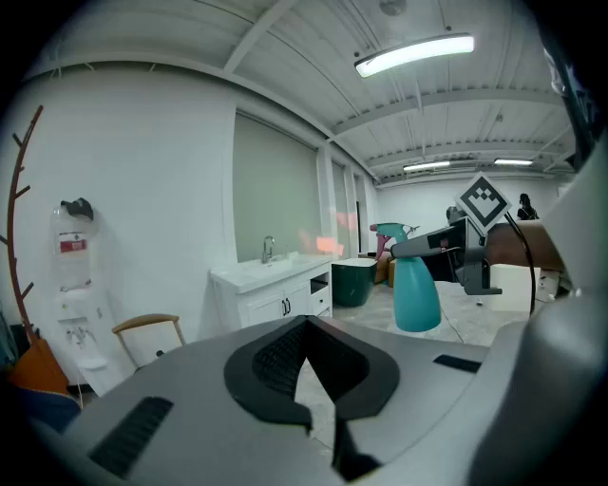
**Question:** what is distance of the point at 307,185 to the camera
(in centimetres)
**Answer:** 215.7 cm from the camera.

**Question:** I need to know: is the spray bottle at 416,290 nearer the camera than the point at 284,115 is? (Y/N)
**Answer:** Y

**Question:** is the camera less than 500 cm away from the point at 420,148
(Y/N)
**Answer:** Y

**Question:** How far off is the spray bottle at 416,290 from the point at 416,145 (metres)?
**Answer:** They're about 4.219 m apart.

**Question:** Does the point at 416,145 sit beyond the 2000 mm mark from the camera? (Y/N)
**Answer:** Y

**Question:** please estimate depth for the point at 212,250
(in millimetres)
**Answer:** I'd say 1021 mm.

